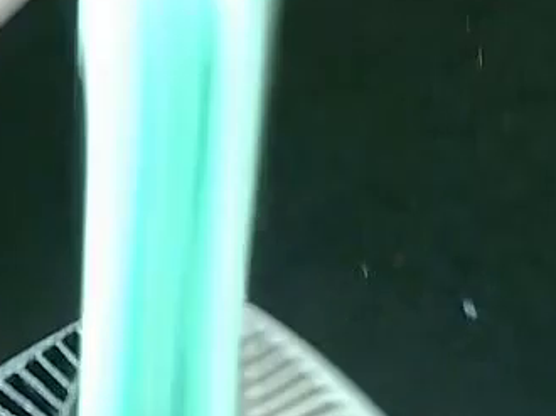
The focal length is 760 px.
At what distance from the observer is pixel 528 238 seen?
299 mm

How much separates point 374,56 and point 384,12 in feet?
0.077

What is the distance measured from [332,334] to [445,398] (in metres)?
0.051

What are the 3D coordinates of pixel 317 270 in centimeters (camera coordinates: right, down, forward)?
(1.7, 2.7, 33.2)

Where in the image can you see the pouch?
(174, 199)

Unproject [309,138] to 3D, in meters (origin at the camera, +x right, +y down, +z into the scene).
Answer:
(0.014, -0.032, 0.357)

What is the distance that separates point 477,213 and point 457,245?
0.015 meters

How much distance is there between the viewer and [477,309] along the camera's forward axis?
0.977ft

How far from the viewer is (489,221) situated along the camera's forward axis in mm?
308

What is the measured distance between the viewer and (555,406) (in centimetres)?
27.3

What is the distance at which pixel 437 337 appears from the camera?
300mm

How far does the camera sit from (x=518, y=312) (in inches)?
11.46

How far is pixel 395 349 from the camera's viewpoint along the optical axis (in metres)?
0.305

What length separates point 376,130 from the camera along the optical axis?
0.343 meters

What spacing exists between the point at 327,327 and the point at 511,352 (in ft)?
0.234
